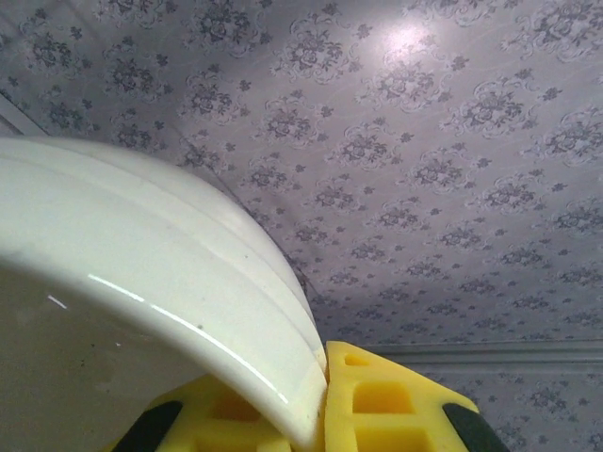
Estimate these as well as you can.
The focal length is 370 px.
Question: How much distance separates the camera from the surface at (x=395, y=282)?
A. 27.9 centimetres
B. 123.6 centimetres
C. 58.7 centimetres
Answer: C

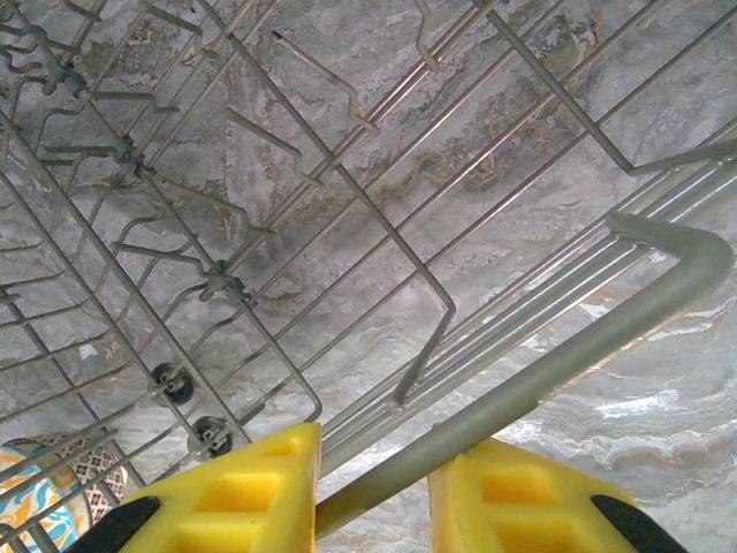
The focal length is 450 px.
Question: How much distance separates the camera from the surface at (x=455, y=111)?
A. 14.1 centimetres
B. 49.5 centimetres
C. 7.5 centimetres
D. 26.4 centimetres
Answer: D

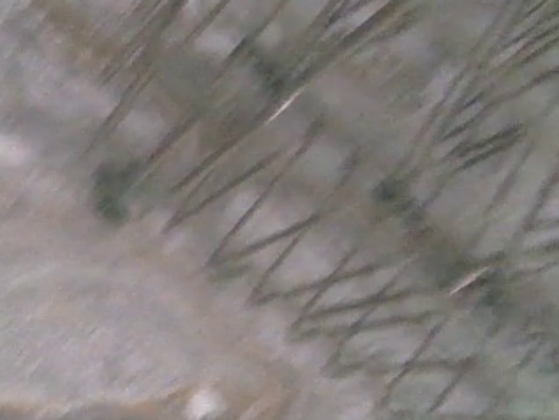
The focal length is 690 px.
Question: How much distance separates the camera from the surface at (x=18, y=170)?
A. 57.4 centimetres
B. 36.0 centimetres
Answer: B

